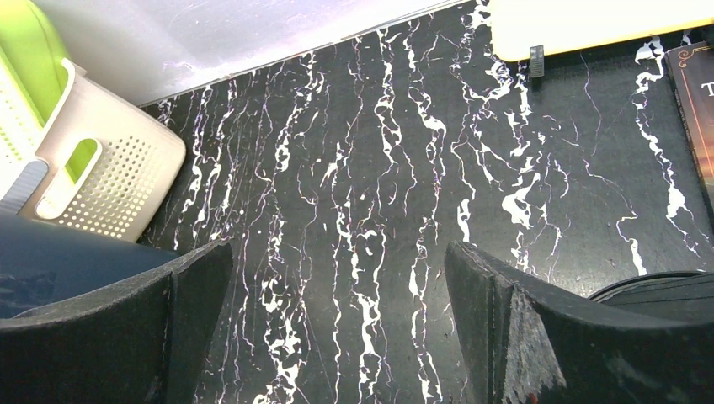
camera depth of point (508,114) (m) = 0.400
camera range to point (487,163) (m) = 0.392
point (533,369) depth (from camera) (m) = 0.080
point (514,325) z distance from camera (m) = 0.089
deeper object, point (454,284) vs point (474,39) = point (474,39)
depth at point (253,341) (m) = 0.445
